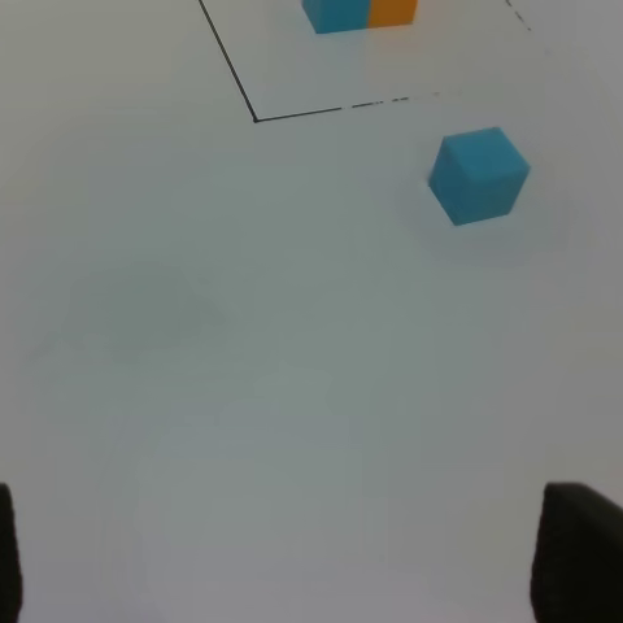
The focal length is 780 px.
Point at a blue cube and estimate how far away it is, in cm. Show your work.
Pixel: (480, 171)
Edge pixels: (430, 185), (529, 165)
Size in pixels = √((529 - 430)² + (185 - 165)²) = 101 px
Real size ≈ 5.8 cm
Depth = focal length · real size / size in pixels = 780 · 5.8 / 101 = 44.8 cm
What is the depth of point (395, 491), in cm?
35.5
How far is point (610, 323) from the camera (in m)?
0.427
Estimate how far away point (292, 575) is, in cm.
32.7
